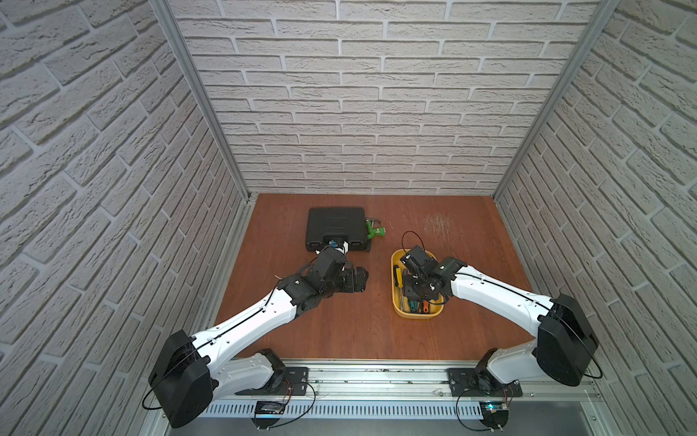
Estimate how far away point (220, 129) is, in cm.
98.9
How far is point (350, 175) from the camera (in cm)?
118.4
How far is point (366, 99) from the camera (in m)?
0.922
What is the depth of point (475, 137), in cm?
104.4
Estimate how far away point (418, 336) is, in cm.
83.9
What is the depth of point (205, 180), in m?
0.944
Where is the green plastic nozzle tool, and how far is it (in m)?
(372, 232), 1.066 m
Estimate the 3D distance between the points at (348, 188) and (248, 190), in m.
0.475
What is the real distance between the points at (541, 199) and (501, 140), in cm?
27.4
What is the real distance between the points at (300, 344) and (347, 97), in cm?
83.5
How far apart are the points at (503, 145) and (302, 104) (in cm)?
80.5
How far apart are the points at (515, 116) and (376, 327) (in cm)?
90.3
